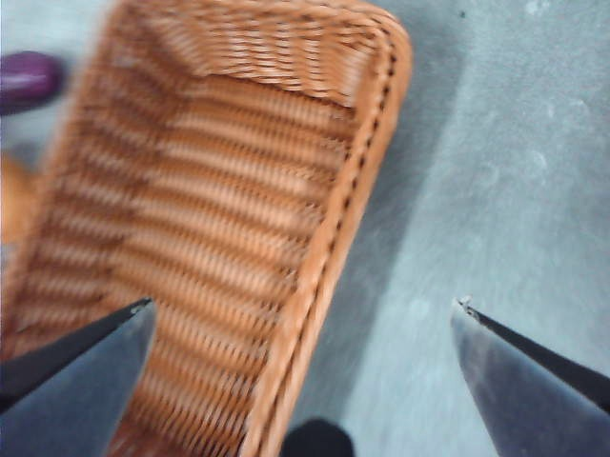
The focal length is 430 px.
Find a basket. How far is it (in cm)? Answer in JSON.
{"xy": [219, 148], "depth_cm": 29.2}
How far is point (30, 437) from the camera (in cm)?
7.5
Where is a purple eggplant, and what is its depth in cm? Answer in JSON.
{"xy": [30, 75], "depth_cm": 31.8}
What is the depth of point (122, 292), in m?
0.298
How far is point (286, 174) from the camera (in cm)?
27.6
